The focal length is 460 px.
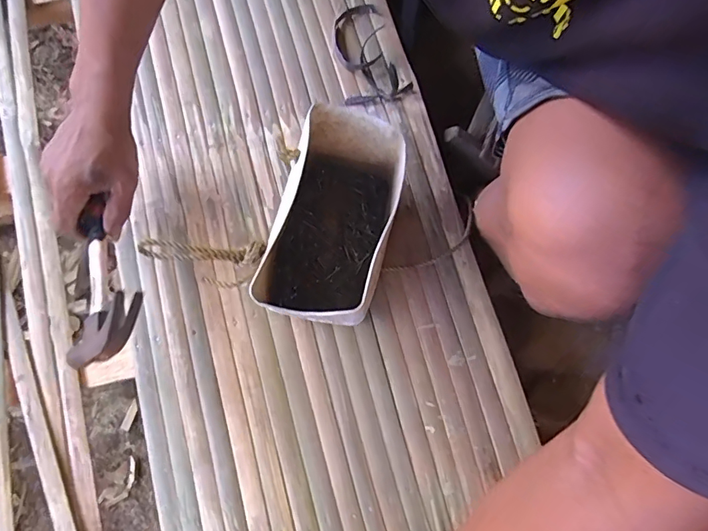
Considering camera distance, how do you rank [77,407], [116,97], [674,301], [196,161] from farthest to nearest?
[196,161] > [77,407] > [116,97] > [674,301]

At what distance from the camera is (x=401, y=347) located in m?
0.514

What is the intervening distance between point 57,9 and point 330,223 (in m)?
0.499

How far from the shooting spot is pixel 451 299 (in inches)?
20.84

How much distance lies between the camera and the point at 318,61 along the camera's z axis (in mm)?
585

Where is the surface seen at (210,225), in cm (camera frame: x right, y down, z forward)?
(-16.5, -4.6, 52.1)

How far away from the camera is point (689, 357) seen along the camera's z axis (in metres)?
0.197

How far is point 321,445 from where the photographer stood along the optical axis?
483 mm

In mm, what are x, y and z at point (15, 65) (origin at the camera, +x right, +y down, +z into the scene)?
(-424, -250, 549)

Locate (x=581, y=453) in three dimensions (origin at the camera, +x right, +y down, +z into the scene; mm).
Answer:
(122, 101, 261)

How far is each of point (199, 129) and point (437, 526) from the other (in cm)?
51.3

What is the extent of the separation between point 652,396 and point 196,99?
1.798 feet

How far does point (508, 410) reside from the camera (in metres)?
0.506

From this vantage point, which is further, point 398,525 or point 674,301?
point 398,525

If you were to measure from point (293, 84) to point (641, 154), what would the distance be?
43.0 cm

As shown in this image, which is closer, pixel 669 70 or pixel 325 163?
pixel 669 70

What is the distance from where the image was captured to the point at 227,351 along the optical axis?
1.619ft

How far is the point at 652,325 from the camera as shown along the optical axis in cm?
21.3

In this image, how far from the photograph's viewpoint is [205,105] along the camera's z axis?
56.3 cm

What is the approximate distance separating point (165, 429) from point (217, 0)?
0.536 m

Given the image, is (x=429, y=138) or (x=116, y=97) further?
(x=429, y=138)

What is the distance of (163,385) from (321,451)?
0.181 metres

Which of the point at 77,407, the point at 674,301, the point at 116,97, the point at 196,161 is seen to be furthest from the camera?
the point at 196,161
